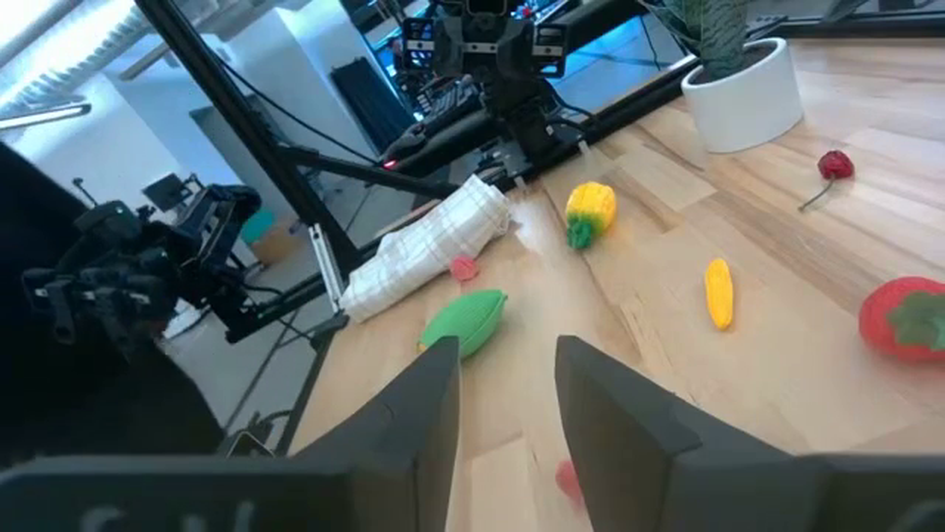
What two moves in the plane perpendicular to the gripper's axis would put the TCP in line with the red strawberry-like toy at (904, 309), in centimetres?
18.5 centimetres to the right, 3.5 centimetres down.
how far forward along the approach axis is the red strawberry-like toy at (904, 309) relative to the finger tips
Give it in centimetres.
About 9.7 centimetres.
